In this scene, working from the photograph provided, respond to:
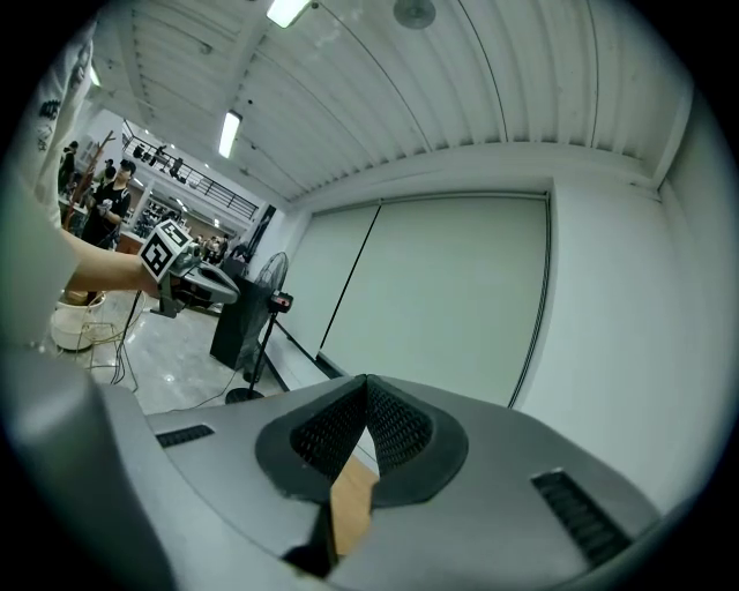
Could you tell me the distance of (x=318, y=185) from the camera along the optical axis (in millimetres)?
2651

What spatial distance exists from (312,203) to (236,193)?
6864 mm

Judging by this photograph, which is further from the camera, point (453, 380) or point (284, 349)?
point (284, 349)

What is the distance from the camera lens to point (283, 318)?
2552mm

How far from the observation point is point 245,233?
7.02m

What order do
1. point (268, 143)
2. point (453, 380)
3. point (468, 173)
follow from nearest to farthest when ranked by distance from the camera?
point (453, 380) → point (468, 173) → point (268, 143)

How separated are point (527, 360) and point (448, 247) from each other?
1002 mm

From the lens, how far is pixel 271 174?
2621mm

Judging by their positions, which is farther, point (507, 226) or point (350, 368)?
point (350, 368)

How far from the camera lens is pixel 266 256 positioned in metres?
3.53

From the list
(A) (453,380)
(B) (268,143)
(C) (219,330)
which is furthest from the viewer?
(B) (268,143)

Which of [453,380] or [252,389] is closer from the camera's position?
[453,380]

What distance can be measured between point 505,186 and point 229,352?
10.419 feet

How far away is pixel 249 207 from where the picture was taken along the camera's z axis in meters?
6.79

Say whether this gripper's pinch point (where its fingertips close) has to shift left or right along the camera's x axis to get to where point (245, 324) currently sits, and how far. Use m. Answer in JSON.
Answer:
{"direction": "left", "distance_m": 1.364}

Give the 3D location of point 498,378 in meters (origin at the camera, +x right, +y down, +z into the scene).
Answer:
(0.795, 0.530, 0.882)

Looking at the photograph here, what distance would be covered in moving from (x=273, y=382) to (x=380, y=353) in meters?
1.44

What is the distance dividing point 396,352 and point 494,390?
2.464 ft

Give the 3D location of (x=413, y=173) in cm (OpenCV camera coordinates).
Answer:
(42.9, -119.3, 151.2)

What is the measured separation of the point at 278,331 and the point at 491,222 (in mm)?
3072

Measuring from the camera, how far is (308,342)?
200.8 centimetres

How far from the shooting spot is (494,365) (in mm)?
920

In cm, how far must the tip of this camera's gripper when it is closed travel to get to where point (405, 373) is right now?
129.4

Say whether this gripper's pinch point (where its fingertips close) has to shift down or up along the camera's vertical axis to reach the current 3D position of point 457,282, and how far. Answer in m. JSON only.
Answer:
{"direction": "up", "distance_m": 0.136}

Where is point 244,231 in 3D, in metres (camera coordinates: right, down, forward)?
(-6.011, -2.937, 6.950)

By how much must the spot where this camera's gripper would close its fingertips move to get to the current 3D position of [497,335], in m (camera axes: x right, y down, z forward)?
(0.821, 0.219, 0.858)

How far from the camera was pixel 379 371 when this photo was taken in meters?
1.38
